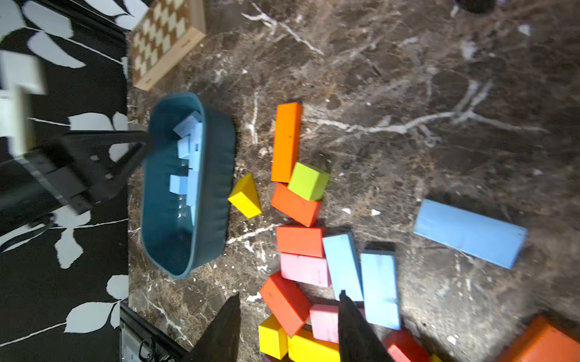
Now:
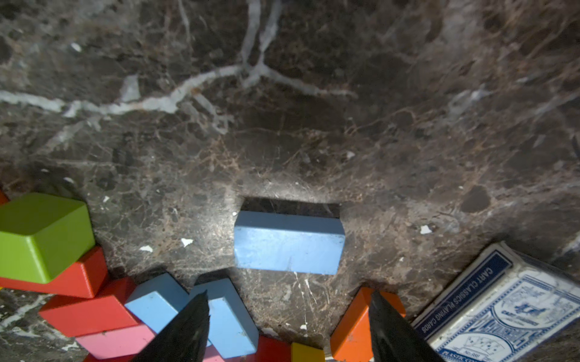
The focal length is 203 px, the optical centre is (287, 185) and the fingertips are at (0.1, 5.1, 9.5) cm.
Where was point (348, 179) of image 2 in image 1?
[533, 192]
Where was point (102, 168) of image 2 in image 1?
[349, 157]
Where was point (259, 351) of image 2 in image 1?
[400, 338]
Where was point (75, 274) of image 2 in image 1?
[312, 206]
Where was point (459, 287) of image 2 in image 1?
out of view
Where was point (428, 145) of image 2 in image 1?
out of view
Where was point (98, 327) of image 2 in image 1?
[297, 251]
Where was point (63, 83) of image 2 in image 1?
[354, 117]
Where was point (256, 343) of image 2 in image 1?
[400, 324]
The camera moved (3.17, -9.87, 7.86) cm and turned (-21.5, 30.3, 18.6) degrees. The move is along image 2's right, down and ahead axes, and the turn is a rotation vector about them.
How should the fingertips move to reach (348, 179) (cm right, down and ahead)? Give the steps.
In image 1: (533, 192)
Lens distortion: small
Corrected for the turn = (533, 192) rotated by (21.5, -30.3, -18.6) degrees = (356, 77)
Shift in y = 77 − 179 = -102 px
Pixels from centre = 77 − 185 = -108 px
Depth = (focal length × move down − pixels from centre × move ahead) / shift = (203 × (-9.87) − (-108) × 7.86) / (-102) = (-2003.61 − (-848.88)) / (-102) = -1154.73 / (-102) = 11.3 cm
Right of the camera = (x − centre x) × depth / focal length = (348 − 287) × 11.3 / 203 = 3.4 cm
Down from the camera = (y − centre y) × depth / focal length = (179 − 185) × 11.3 / 203 = -0.3 cm
Offset = (right, down, depth) − fingertips = (3.4, -0.3, 11.3) − (0.1, 5.1, 9.5) = (3.3, -5.4, 1.8) cm
Between the fingers? no
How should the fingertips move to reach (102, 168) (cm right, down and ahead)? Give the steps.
In image 1: (349, 157)
Lens distortion: small
Corrected for the turn = (349, 157) rotated by (21.5, -30.3, -18.6) degrees = (212, 68)
Shift in x = 212 − 102 = 110 px
Pixels from centre = 212 − 287 = -75 px
Depth = (focal length × move right − pixels from centre × move ahead) / shift = (203 × 3.17 − (-75) × 7.86) / 110 = (643.51 − (-589.5)) / 110 = 1233.01 / 110 = 11.2 cm
Right of the camera = (x − centre x) × depth / focal length = (102 − 287) × 11.2 / 203 = -10.2 cm
Down from the camera = (y − centre y) × depth / focal length = (168 − 185) × 11.2 / 203 = -0.9 cm
Offset = (right, down, depth) − fingertips = (-10.2, -0.9, 11.2) − (0.1, 5.1, 9.5) = (-10.3, -6.0, 1.7) cm
Between the fingers? no
